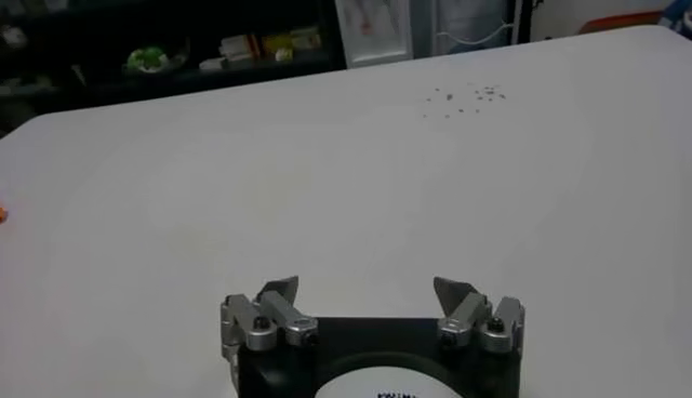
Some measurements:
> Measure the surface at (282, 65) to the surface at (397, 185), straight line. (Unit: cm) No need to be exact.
149 cm
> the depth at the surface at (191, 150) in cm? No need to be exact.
53 cm
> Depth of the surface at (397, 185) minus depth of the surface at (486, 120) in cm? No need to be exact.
-6 cm
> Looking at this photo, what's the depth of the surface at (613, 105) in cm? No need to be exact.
42 cm
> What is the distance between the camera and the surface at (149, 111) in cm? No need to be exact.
67 cm
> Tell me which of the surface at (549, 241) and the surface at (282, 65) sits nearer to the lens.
The surface at (549, 241)
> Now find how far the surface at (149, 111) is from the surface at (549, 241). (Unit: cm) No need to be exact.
70 cm
